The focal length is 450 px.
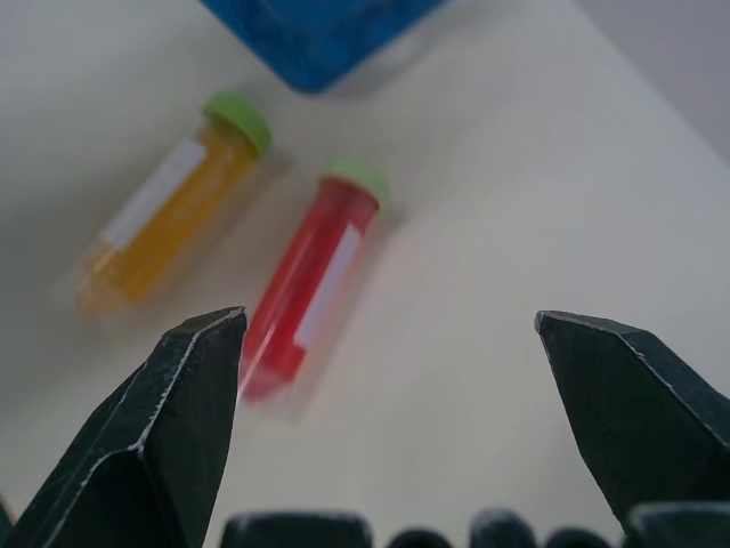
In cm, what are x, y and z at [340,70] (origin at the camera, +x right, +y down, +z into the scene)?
(-1.1, -11.4, 24.8)

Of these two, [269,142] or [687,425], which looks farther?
[269,142]

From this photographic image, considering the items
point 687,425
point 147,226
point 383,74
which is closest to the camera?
point 687,425

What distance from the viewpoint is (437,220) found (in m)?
0.23

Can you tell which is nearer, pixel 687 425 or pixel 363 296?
pixel 687 425

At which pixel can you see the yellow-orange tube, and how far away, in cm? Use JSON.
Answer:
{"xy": [172, 206], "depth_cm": 19.6}

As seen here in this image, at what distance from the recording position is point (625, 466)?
2.82 inches

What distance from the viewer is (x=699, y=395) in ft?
0.20

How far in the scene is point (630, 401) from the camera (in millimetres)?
70

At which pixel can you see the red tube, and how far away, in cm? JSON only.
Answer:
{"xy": [309, 280], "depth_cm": 19.8}

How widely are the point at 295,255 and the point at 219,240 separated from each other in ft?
0.14

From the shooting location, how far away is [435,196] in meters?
0.24

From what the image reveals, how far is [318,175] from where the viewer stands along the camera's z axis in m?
0.23

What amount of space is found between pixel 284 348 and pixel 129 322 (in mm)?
72

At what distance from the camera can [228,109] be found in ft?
0.68

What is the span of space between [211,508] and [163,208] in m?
0.15

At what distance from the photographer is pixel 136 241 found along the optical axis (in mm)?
188

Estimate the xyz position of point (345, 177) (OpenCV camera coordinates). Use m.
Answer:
(-0.007, -0.046, 0.210)

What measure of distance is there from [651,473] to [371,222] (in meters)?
0.17
